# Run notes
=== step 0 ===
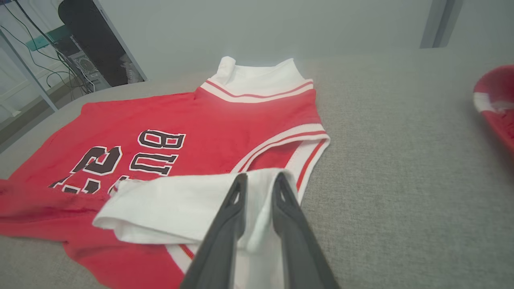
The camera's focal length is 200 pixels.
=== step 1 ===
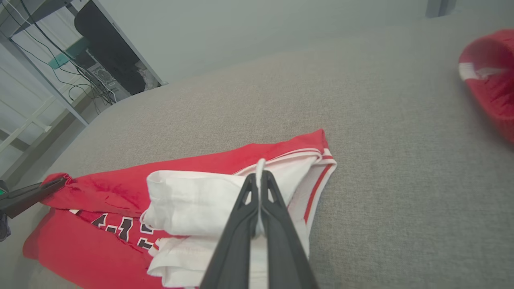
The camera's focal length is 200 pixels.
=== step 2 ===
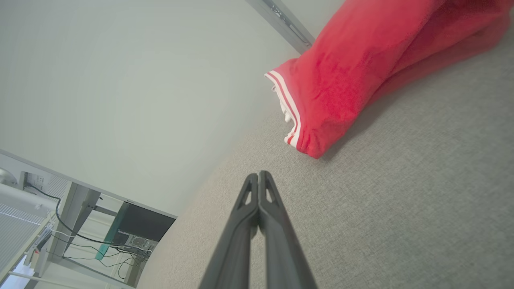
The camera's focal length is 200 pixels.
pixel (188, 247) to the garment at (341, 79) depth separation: 20.4 cm
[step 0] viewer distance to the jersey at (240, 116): 22.3 cm
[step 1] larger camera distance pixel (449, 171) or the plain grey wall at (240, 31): the plain grey wall at (240, 31)
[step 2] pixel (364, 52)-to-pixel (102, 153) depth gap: 56.1 cm
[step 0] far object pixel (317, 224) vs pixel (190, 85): pixel (190, 85)
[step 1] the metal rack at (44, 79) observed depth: 102.1 cm
